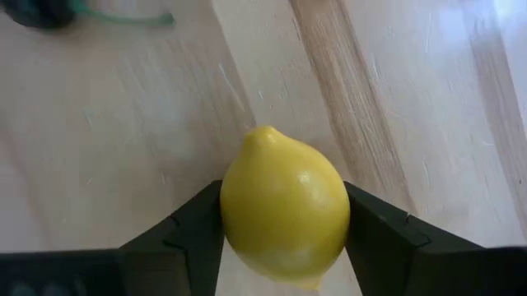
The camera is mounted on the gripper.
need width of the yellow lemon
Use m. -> 0.04 m
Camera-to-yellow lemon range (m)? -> 0.08 m
